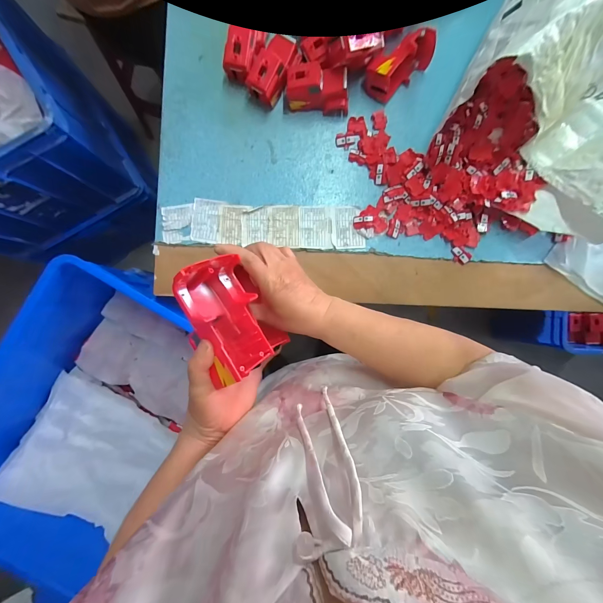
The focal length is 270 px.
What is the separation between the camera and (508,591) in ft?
0.377

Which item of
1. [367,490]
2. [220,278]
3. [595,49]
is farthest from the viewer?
[595,49]

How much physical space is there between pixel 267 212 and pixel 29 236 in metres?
0.836

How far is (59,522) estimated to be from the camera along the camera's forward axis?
61.1 centimetres

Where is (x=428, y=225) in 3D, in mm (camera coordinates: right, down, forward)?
(254, -152, 544)

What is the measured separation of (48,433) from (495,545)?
35.50 inches

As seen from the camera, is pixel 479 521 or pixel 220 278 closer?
pixel 479 521

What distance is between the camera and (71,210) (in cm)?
82.6

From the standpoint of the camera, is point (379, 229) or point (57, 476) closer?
point (379, 229)

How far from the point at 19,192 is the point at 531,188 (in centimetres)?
115.2

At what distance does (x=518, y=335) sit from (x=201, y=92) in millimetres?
1348

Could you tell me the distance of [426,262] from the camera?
558 mm

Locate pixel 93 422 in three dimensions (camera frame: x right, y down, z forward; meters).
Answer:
(-0.506, 0.294, 0.663)

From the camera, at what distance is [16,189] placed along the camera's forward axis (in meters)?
0.669

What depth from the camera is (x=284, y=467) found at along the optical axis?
0.197 meters

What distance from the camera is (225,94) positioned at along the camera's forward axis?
1.816ft

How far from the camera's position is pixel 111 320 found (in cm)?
72.7

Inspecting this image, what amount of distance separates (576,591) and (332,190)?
564 millimetres

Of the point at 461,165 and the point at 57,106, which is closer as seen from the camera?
the point at 461,165

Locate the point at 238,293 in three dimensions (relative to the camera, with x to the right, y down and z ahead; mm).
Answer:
(-71, -9, 306)

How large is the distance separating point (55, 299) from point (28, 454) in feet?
1.263

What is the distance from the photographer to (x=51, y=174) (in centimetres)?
68.0

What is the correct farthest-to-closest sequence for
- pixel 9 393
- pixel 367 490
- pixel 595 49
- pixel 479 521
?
pixel 9 393, pixel 595 49, pixel 367 490, pixel 479 521
